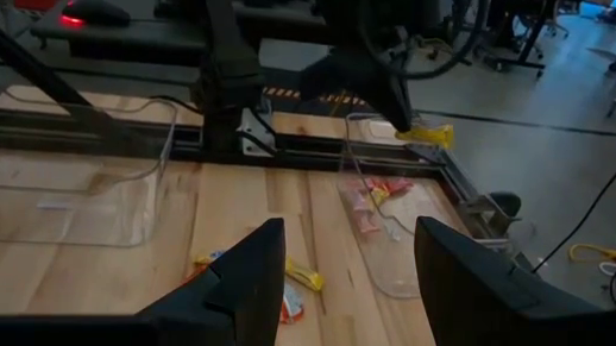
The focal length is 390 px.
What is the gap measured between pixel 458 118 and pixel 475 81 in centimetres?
108.1

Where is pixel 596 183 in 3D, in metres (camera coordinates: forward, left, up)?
(2.637, -1.968, -0.072)

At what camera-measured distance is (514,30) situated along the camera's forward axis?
441.0 centimetres

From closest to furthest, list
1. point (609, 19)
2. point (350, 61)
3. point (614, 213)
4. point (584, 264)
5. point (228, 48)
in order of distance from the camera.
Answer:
point (350, 61), point (228, 48), point (584, 264), point (614, 213), point (609, 19)

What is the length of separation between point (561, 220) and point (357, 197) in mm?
2155

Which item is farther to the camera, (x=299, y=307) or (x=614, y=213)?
(x=614, y=213)

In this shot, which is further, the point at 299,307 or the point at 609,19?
the point at 609,19

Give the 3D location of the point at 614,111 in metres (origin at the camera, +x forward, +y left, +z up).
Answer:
(3.917, -3.114, 0.630)

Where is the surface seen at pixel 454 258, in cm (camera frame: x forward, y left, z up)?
(7.7, -2.9, -1.7)

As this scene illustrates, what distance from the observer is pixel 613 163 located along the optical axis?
2.950m

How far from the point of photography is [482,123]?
3.139 m

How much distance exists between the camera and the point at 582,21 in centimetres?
501.3

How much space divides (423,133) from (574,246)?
2.083 m

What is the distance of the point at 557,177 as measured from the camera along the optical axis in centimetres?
260.5

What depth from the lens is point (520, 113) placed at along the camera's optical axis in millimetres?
3420

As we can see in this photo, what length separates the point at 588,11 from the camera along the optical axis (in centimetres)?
483.1

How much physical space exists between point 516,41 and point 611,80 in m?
1.437

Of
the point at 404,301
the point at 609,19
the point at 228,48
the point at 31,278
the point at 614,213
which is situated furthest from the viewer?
the point at 609,19

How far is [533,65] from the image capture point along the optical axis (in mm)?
4553

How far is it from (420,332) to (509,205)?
26.1cm

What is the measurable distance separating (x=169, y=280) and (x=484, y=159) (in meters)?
2.594

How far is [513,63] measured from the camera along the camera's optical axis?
439.3 cm

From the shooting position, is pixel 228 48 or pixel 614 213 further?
pixel 614 213
